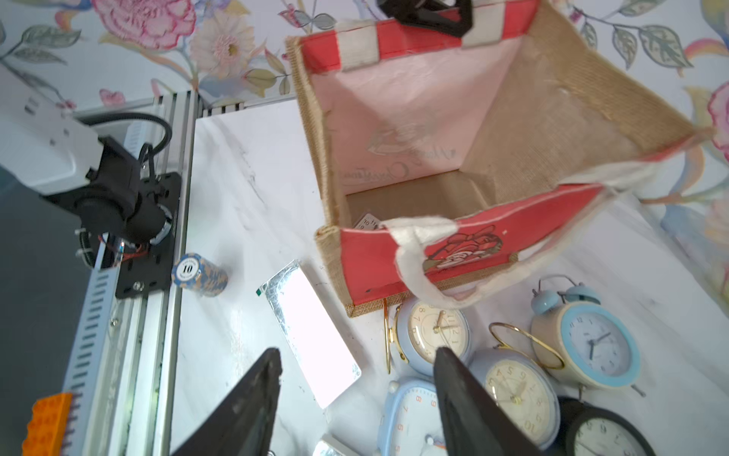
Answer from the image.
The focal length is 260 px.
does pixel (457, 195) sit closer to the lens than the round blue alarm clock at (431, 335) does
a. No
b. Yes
a
